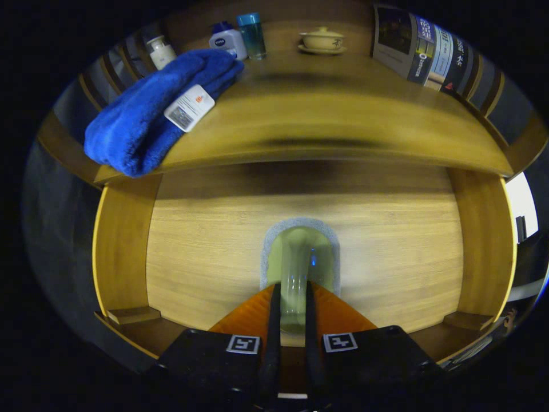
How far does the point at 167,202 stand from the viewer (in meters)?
0.28

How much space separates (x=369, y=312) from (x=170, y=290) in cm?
27.7

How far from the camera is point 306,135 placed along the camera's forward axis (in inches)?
5.02

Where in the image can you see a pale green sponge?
[300, 257]

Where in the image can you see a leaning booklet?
(419, 54)

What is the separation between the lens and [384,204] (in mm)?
218

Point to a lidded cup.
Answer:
(322, 39)

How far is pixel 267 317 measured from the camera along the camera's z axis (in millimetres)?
89

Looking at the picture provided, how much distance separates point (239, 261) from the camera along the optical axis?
0.22 m

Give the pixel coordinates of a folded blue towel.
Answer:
(150, 114)

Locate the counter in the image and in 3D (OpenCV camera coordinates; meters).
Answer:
(333,120), at (0.045, -0.079, 0.130)

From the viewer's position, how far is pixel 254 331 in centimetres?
7.5

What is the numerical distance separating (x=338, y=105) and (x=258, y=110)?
73 mm

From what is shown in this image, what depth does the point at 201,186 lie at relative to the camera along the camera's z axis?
278 mm

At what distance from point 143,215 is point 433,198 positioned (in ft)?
1.52

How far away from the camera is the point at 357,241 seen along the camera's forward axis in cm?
20.6

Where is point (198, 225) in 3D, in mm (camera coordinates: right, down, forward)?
(-111, 30, 254)

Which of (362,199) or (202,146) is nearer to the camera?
(202,146)

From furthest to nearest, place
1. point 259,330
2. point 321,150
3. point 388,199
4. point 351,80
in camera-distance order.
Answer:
point 388,199 > point 351,80 > point 321,150 > point 259,330

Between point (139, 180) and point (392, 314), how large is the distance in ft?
1.41

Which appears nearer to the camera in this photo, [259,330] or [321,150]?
[259,330]

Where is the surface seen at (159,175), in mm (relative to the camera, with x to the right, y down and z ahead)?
(-215, -66, 296)
